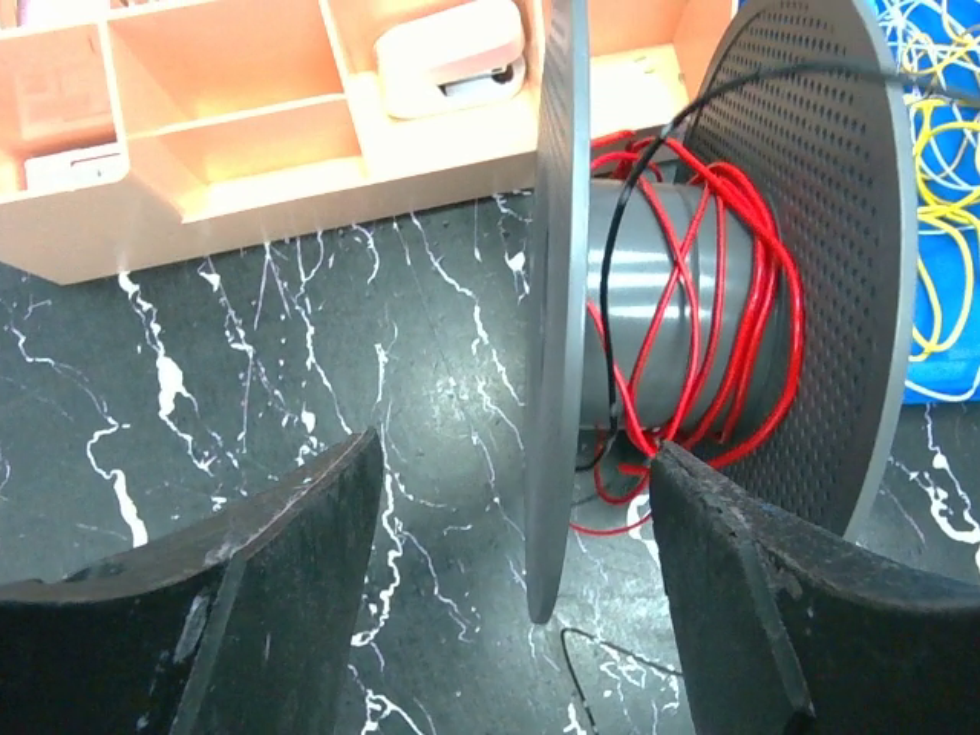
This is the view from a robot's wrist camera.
Should the TCP slide left or right to align with the peach organizer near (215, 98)? Tell me briefly.
Left!
How much do the fingers need to go left or right to get in line with the grey spool near (810, 130), in centimetres? Tell me briefly.
Maybe 8.0 cm to the right.
Compute the distance along the gripper's forward axis from the finger tips to the peach organizer. Answer in centimetres. Tell me briefly.
That'd be 19.4 cm.
